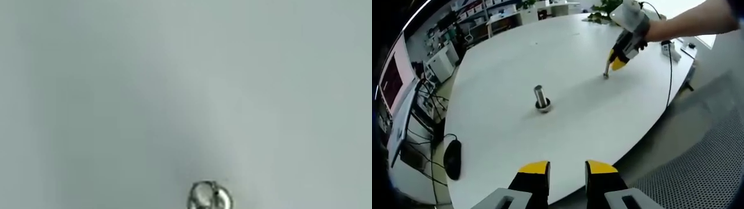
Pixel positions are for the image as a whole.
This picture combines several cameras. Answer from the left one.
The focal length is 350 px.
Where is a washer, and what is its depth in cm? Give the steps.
Pixel: (209, 204)
Edge pixels: (186, 204), (233, 204)
Size in the image = 233 - 186 = 47 px
Actual size: about 2.2 cm
Depth = focal length * actual size / size in the image = 350 * 2.2 / 47 = 16.4 cm
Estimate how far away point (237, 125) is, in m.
0.174
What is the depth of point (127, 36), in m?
0.197
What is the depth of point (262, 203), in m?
0.157
